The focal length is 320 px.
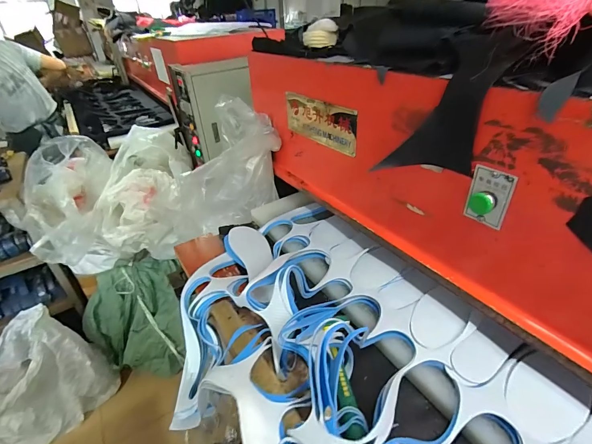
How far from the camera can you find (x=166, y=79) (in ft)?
5.721

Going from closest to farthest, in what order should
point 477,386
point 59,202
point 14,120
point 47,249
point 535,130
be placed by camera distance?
point 535,130
point 477,386
point 47,249
point 59,202
point 14,120

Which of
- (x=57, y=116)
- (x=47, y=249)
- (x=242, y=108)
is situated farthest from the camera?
(x=57, y=116)

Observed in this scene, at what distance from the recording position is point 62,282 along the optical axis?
151.4 centimetres

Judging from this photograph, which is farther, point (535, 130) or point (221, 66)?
point (221, 66)

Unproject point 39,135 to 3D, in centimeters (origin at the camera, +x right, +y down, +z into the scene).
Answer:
(-147.9, -50.0, 185.9)

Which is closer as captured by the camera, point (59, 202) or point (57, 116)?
point (59, 202)

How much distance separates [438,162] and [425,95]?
0.108 metres

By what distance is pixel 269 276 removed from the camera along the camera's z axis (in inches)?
25.49

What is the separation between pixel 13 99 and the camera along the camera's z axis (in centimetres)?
170.4

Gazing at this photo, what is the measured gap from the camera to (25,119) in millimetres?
1768

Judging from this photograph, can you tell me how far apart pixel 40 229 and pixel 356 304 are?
1.330 meters

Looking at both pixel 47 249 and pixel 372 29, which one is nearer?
pixel 372 29

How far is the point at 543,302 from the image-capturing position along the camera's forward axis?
46.8 centimetres

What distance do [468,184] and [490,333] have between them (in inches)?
10.37

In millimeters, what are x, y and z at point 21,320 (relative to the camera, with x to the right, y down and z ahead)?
(-1082, 390, 1267)

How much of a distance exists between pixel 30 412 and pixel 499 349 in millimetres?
1777

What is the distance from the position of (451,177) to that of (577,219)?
0.567ft

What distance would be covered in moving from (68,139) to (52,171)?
15.3cm

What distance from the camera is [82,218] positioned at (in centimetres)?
130.0

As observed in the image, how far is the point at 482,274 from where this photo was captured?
535 millimetres

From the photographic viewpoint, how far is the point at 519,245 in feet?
1.544

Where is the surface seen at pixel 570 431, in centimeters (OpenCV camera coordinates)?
(36.7, 28.1, 43.1)
